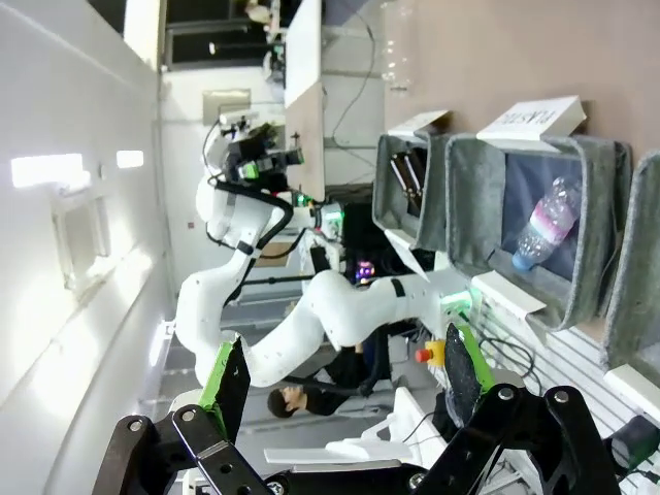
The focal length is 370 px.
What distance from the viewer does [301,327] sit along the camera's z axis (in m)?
0.875

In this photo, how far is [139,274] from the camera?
3.723 meters

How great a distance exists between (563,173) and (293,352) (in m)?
0.680

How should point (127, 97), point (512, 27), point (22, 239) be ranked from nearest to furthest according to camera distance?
1. point (512, 27)
2. point (22, 239)
3. point (127, 97)

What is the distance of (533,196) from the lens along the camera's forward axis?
50.0cm

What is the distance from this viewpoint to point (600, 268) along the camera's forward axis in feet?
1.137

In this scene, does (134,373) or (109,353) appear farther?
(134,373)

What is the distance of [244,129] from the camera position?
2.388ft

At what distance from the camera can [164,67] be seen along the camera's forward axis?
4.543 m

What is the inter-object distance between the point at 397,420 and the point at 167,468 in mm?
1185

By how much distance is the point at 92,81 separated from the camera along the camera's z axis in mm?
2653

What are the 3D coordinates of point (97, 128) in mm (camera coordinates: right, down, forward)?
(-2109, -1141, 2828)

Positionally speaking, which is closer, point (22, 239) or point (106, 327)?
point (22, 239)

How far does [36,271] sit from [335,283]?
2.002 metres

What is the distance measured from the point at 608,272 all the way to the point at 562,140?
165 millimetres

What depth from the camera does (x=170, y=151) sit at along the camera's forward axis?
16.207 feet

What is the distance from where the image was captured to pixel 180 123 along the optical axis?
15.940 ft

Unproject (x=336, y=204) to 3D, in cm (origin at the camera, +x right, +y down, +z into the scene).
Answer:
(3.3, -24.3, 183.7)

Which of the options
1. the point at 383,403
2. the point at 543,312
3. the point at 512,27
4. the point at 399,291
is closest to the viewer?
the point at 543,312

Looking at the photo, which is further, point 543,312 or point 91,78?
point 91,78

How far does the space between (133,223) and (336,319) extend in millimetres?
3580

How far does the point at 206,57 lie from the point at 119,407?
179.03 inches

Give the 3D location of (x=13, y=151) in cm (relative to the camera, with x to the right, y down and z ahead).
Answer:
(-184.7, -60.3, 157.5)
